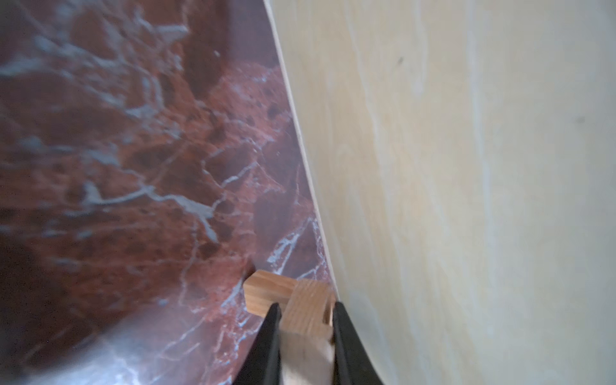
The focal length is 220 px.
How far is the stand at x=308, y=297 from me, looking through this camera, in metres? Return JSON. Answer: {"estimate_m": 0.086}
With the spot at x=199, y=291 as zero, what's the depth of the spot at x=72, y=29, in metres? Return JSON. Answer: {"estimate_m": -0.039}
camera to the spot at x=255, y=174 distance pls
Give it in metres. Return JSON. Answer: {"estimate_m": 0.121}
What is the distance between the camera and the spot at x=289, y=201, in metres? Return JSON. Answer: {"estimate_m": 0.144}
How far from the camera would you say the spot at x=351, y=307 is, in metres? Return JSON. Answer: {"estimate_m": 0.189}
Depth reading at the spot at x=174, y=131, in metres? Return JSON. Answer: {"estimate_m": 0.088}
